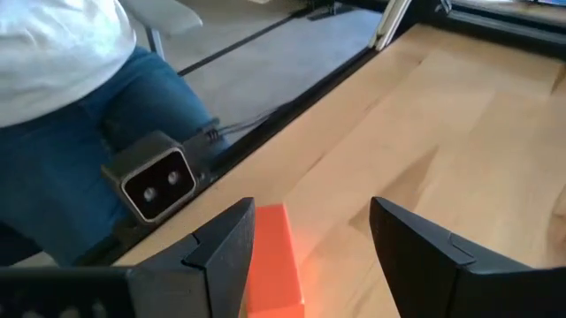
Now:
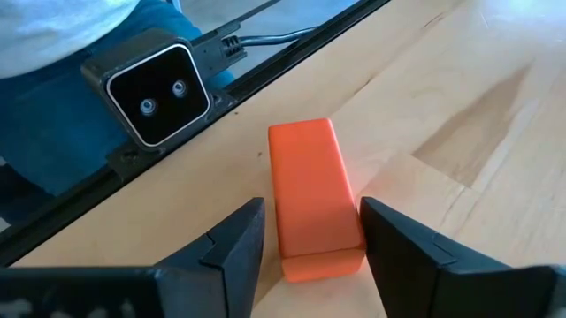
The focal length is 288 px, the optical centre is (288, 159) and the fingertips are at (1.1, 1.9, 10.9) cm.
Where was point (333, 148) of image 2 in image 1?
[286, 231]
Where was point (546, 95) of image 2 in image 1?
[447, 170]
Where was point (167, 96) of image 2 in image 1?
[163, 184]
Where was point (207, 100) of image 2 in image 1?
[193, 181]
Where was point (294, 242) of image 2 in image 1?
[258, 302]
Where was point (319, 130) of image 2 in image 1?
[277, 215]
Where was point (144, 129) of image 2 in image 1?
[145, 210]
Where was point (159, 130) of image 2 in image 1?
[156, 208]
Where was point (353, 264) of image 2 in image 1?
[300, 314]
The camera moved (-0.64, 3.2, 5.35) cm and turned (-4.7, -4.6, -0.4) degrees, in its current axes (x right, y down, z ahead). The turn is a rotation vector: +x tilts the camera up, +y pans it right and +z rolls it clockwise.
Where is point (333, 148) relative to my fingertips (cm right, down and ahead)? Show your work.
In image 1: (286, 231)
Lens distortion: small
With the camera's turn undone = (286, 231) rotated by (4.7, 4.6, 0.4) degrees = (309, 207)
Shift in y = 207 − 148 = 59 px
Pixels from centre = 207 − 159 = 48 px
Depth = (focal length × move down − pixels from centre × move ahead) / shift = (288 × 3.2 − 48 × 5.35) / 59 = (921.6 − 256.8) / 59 = 664.8 / 59 = 11.3 cm
Right of the camera = (x − centre x) × depth / focal length = (333 − 288) × 11.3 / 288 = 1.8 cm
Down from the camera = (y − centre y) × depth / focal length = (148 − 159) × 11.3 / 288 = -0.4 cm
Offset = (right, down, depth) − fingertips = (1.8, -0.4, 11.3) − (1.1, 1.9, 10.9) = (0.7, -2.3, 0.4) cm
Between the fingers? no
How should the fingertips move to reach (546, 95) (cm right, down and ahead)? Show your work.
In image 1: (447, 170)
Lens distortion: small
With the camera's turn undone = (447, 170) rotated by (4.7, 4.6, 0.4) degrees = (479, 148)
Shift in x = 479 − 546 = -67 px
Pixels from centre = 479 − 288 = 191 px
Depth = (focal length × move right − pixels from centre × move ahead) / shift = (288 × (-0.64) − 191 × 5.35) / (-67) = (-184.32 − 1021.85) / (-67) = -1206.17 / (-67) = 18.0 cm
Right of the camera ≈ 16.4 cm
Down from the camera ≈ -4.0 cm
Offset = (right, down, depth) − fingertips = (16.4, -4.0, 18.0) − (1.1, 1.9, 10.9) = (15.3, -5.9, 7.1) cm
Between the fingers? no
